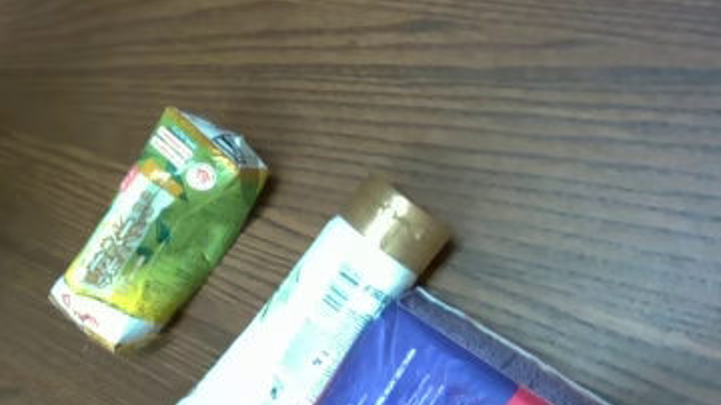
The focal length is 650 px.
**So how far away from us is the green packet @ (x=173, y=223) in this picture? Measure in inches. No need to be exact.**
14 in, roughly.

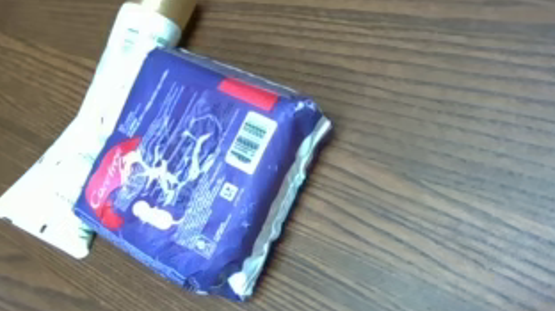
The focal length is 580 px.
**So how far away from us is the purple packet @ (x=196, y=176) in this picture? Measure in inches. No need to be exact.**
13 in, roughly.

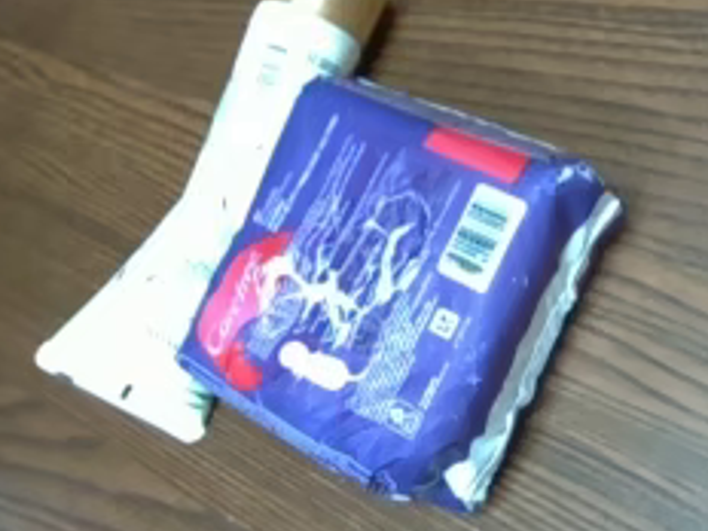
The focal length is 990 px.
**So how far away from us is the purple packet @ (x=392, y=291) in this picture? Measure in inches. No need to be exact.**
13 in, roughly.

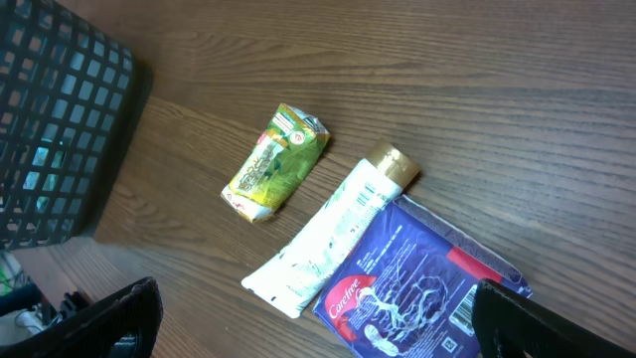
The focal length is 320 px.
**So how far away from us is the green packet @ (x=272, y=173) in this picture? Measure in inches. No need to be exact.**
14 in, roughly.

